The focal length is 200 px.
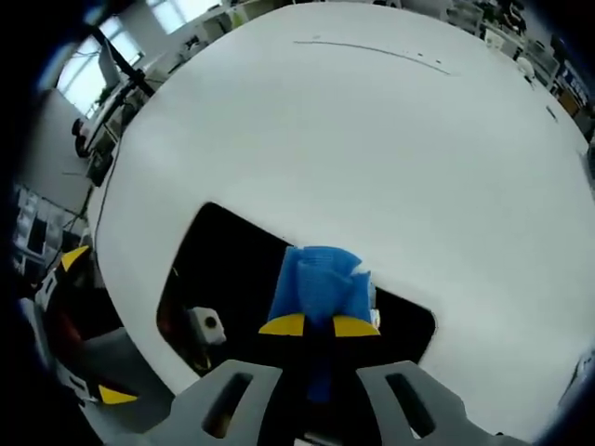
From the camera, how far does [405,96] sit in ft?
0.57

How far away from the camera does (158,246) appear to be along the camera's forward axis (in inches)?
6.97

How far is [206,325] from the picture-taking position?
139 mm

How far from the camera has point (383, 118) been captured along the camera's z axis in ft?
0.55

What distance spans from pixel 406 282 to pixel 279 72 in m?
0.31

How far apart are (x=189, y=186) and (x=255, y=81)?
7.32 inches

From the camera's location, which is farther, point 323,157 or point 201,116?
point 201,116

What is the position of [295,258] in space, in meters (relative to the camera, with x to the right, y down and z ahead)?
(-0.008, 0.019, 0.113)

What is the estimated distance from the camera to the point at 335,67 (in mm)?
209

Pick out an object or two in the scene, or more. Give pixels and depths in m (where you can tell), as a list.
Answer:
- ribbed cloth (318,283): 0.102 m
- mirror (228,269)

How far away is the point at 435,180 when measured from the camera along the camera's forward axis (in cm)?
14.3

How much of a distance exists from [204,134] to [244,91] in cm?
8.7

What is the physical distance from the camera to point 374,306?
0.12 meters

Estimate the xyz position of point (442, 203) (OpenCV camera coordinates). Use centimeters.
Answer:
(11.2, -1.9, 13.7)

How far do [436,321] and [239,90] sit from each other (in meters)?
0.36

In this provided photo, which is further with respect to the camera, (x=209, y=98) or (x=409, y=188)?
(x=209, y=98)

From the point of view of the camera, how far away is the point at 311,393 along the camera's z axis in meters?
0.09

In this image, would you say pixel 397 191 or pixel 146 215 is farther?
pixel 146 215
